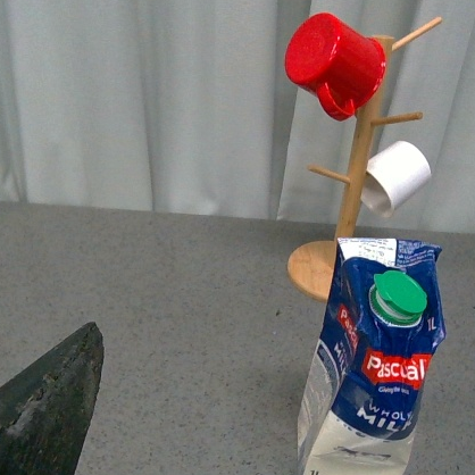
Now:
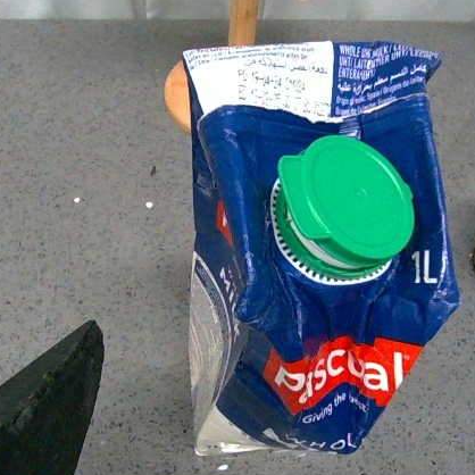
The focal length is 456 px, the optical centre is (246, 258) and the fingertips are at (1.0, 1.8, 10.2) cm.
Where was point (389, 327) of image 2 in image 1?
[417, 348]
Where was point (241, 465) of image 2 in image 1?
out of view
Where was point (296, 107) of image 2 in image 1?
[380, 261]
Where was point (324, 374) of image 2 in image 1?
[389, 371]
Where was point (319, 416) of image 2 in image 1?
[386, 390]
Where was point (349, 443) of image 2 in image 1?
[401, 417]
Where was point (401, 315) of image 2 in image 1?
[422, 343]
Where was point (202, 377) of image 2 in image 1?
[310, 429]
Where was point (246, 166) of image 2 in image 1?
[361, 277]
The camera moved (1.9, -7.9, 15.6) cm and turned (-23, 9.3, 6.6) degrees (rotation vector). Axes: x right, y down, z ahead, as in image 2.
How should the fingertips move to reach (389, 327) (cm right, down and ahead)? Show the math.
Same point in image 1: (417, 348)
Lens distortion: small
Corrected for the turn = (417, 348) rotated by (23, -9.3, -6.6) degrees = (336, 147)
Disparity in y = 147 - 327 = -180 px
Pixels from centre = 147 - 258 = -111 px
Depth = (focal length · move down - pixels from centre · move ahead) / disparity = (456 · (-7.9) - (-111) · 15.6) / (-180) = (-3602.4 - (-1731.6)) / (-180) = -1870.8 / (-180) = 10.4 cm
Right of the camera = (x - centre x) · depth / focal length = (389 - 246) · 10.4 / 456 = 3.3 cm
Down from the camera = (y - centre y) · depth / focal length = (327 - 258) · 10.4 / 456 = 1.6 cm
From the fingertips = (right, down, depth) - fingertips = (3.3, 1.6, 10.4) - (1.0, 1.8, 10.2) = (2.3, -0.2, 0.2) cm
If I closed now, would that point be between the fingertips? maybe
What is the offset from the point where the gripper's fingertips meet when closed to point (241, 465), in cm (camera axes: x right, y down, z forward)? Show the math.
Same point in image 1: out of view, so can't triangulate
Depth by eye ≈ 24.5 cm
Right of the camera = (x - centre x) · depth / focal length = (241 - 246) · 24.5 / 456 = -0.3 cm
Down from the camera = (y - centre y) · depth / focal length = (465 - 258) · 24.5 / 456 = 11.1 cm
From the fingertips = (right, down, depth) - fingertips = (-0.3, 11.1, 24.5) - (1.0, 1.8, 10.2) = (-1.3, 9.3, 14.3) cm
If I closed now, would that point be between the fingertips? no
